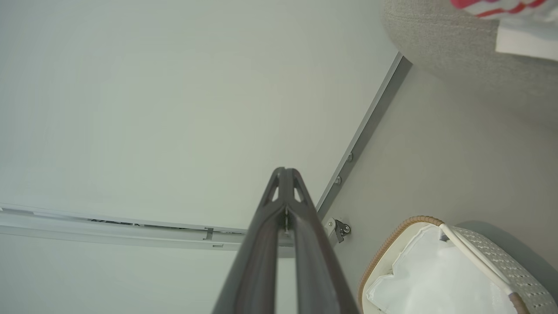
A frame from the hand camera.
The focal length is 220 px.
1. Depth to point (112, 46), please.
48cm.
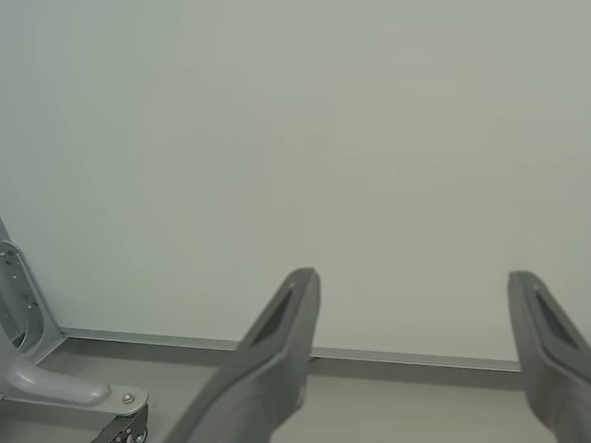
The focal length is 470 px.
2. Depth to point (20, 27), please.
61cm.
